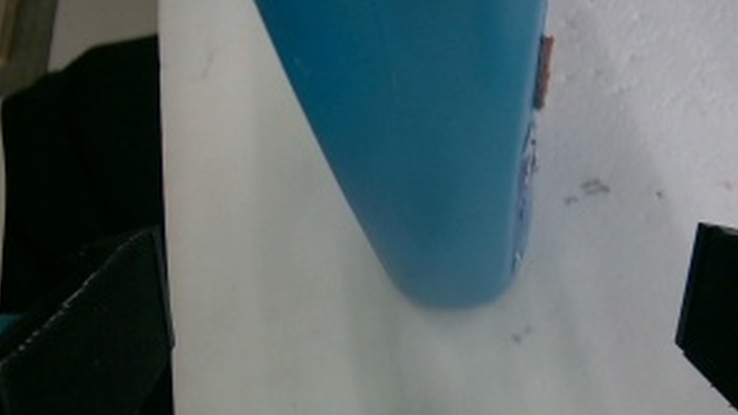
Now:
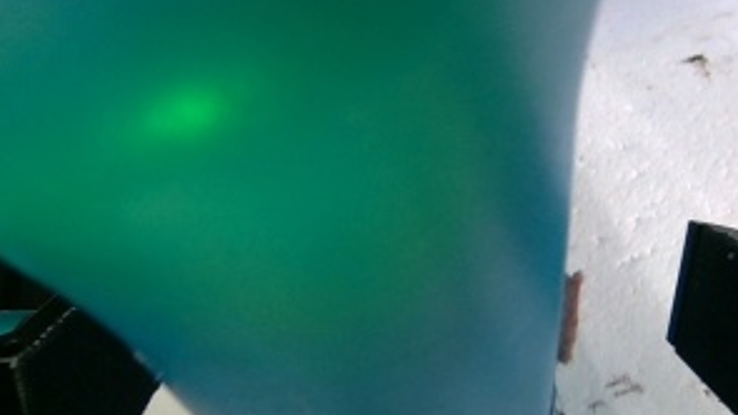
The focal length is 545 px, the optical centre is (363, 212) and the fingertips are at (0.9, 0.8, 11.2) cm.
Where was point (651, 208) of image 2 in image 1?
[645, 47]
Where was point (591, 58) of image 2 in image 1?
out of view
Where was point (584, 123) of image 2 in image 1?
out of view
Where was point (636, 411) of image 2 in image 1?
[601, 207]
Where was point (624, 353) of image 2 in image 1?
[599, 163]
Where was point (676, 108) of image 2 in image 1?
out of view
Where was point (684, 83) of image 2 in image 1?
out of view
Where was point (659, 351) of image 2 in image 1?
[627, 163]
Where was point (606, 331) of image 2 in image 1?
[588, 147]
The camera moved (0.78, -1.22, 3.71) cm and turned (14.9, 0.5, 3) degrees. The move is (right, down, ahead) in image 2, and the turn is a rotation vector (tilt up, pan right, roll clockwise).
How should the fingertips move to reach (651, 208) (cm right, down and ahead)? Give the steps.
Match in image 1: (645, 47)
Lens distortion: small
Corrected for the turn = (645, 47) rotated by (-14.9, -0.5, -3) degrees = (621, 180)
Disparity in x = 621 - 651 = -30 px
Pixels from centre = 621 - 363 = 258 px
Depth = (focal length * move right - pixels from centre * move ahead) / disparity = (545 * 0.78 - 258 * 3.71) / (-30) = (425.1 - 957.18) / (-30) = -532.08 / (-30) = 17.7 cm
Right of the camera = (x - centre x) * depth / focal length = (651 - 363) * 17.7 / 545 = 9.4 cm
Down from the camera = (y - centre y) * depth / focal length = (208 - 212) * 17.7 / 545 = -0.1 cm
Offset = (right, down, depth) - fingertips = (9.4, -0.1, 17.7) - (0.9, 0.8, 11.2) = (8.5, -0.9, 6.5) cm
Would closing now pinch that exact spot? no
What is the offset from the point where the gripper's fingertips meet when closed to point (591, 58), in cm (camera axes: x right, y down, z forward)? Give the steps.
Match in image 1: out of view, so can't triangulate
Depth: about 23.5 cm
Right of the camera = (x - centre x) * depth / focal length = (591 - 363) * 23.5 / 545 = 9.8 cm
Down from the camera = (y - centre y) * depth / focal length = (58 - 212) * 23.5 / 545 = -6.6 cm
Offset = (right, down, depth) - fingertips = (9.8, -6.6, 23.5) - (0.9, 0.8, 11.2) = (8.9, -7.4, 12.3) cm
Would closing now pinch that exact spot? no
